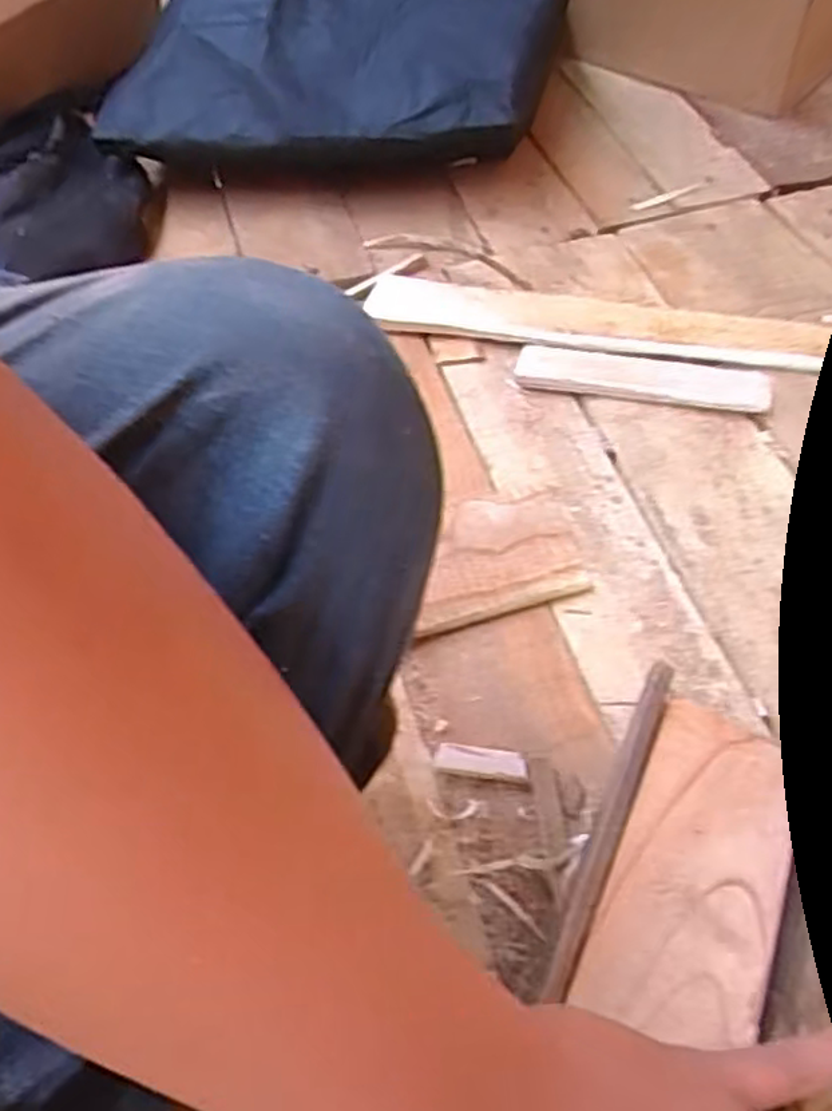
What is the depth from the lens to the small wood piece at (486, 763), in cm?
39.8
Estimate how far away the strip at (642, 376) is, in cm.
53.8
